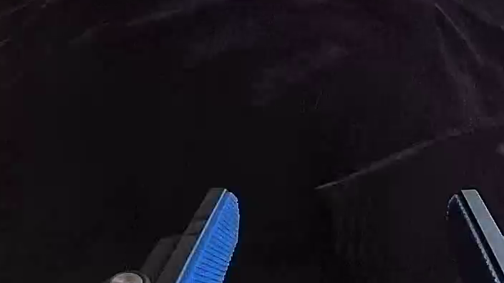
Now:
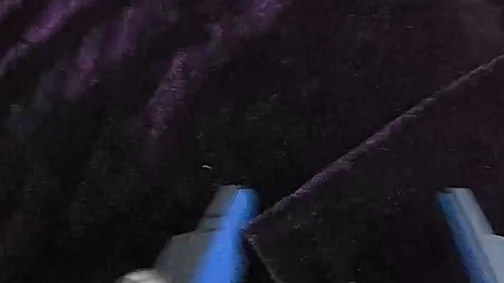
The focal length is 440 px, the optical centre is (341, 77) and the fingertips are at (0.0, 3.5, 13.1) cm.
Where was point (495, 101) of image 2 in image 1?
[473, 150]
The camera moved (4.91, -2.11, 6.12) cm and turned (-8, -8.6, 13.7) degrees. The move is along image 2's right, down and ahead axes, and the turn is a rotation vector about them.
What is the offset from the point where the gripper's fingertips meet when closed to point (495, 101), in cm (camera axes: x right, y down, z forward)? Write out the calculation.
In image 1: (473, 150)
Lens distortion: small
Without the rotation = (473, 150) rotated by (8, 8.6, -13.7) degrees = (554, 48)
Disparity in x = 554 - 495 = 59 px
Pixels from centre = 554 - 341 = 213 px
Depth = (focal length · move right - pixels from centre · move ahead) / disparity = (440 · 4.91 - 213 · 6.12) / 59 = (2160.4 - 1303.56) / 59 = 856.84 / 59 = 14.5 cm
Right of the camera ≈ 5.4 cm
Down from the camera ≈ 0.8 cm
Offset = (right, down, depth) - fingertips = (5.4, 0.8, 14.5) - (0.0, 3.5, 13.1) = (5.4, -2.7, 1.4) cm
Between the fingers? no
